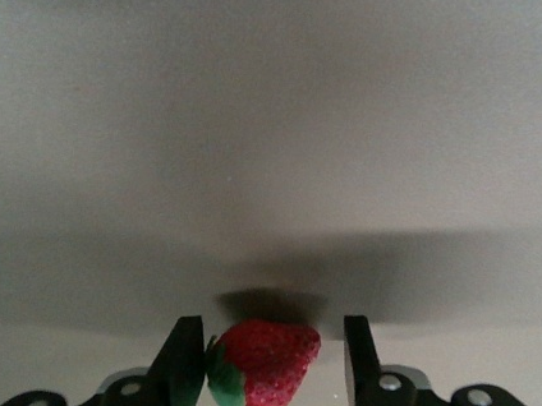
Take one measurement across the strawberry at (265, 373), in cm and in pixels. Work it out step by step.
Actual size ≈ 3.0 cm
Edges: (207, 366), (302, 378)
Apparent size = √((302 − 207)² + (378 − 366)²) = 96 px
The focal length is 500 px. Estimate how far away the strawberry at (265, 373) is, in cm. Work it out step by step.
Depth = focal length × actual size ÷ apparent size = 500 × 3.0 ÷ 96 = 15.6 cm
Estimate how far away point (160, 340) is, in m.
0.174
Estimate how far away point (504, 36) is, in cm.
11.7
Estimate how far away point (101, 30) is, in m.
0.119
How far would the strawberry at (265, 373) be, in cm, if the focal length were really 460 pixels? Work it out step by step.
Depth = focal length × actual size ÷ apparent size = 460 × 3.0 ÷ 96 = 14.4 cm
